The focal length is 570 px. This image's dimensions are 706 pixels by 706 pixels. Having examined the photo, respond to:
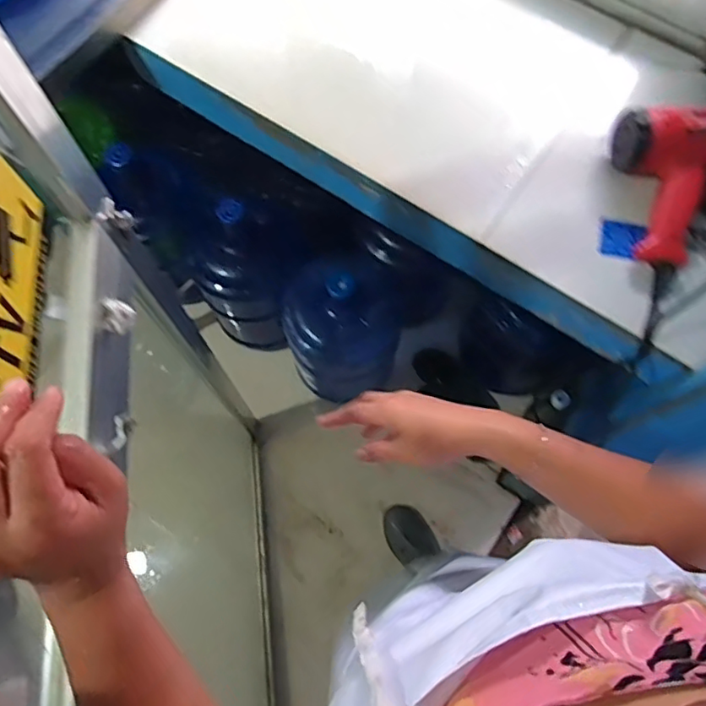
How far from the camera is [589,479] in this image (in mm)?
473

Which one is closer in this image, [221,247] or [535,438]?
[535,438]

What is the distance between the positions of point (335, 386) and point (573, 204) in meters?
0.760

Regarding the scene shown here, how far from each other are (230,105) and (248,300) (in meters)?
0.507

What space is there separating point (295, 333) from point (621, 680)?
38.88 inches

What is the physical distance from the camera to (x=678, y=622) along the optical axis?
26.8cm

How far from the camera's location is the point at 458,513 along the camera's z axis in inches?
56.29

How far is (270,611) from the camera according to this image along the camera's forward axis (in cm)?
132.7

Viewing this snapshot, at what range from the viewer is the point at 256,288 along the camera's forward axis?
123.6 cm

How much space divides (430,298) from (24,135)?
1.012m

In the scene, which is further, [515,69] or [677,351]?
[515,69]

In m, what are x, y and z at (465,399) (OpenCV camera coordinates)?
(0.299, 0.124, 1.517)

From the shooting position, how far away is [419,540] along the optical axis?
53.19 inches

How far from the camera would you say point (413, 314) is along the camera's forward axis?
1391mm

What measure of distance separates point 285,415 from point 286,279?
16.66 inches

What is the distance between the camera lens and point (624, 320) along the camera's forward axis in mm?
665

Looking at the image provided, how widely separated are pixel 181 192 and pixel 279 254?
236 millimetres

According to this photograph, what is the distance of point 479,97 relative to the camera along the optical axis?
0.985m

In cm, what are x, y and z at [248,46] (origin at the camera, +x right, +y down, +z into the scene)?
(-19.1, -56.1, 105.1)

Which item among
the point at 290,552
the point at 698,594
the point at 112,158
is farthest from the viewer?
the point at 290,552

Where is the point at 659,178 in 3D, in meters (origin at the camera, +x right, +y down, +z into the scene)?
(0.372, -0.211, 0.693)

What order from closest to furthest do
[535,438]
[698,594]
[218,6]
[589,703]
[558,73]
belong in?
[589,703]
[698,594]
[535,438]
[558,73]
[218,6]

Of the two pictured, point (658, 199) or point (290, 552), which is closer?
point (658, 199)
